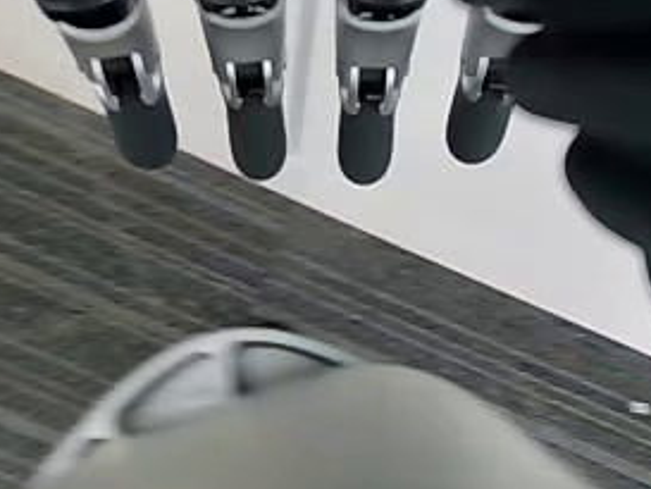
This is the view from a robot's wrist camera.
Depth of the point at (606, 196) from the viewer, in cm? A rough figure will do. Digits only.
7
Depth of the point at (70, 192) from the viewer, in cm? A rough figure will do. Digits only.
65
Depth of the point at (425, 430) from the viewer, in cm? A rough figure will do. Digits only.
13
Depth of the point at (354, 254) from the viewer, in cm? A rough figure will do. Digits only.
62
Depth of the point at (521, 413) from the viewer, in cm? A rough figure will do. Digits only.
60
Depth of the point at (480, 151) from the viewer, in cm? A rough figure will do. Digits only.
15
